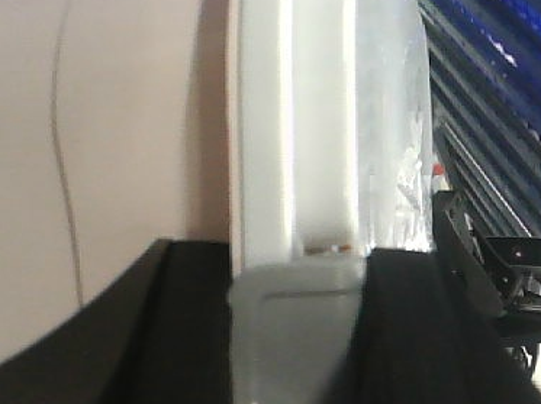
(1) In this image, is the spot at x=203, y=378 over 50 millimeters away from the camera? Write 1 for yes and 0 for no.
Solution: 1
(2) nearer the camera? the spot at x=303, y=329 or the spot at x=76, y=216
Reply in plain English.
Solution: The spot at x=303, y=329 is closer to the camera.
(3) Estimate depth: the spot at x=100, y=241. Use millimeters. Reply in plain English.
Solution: The camera is 134 millimeters from the spot at x=100, y=241.
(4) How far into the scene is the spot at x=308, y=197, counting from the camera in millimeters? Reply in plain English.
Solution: 109 millimeters from the camera.
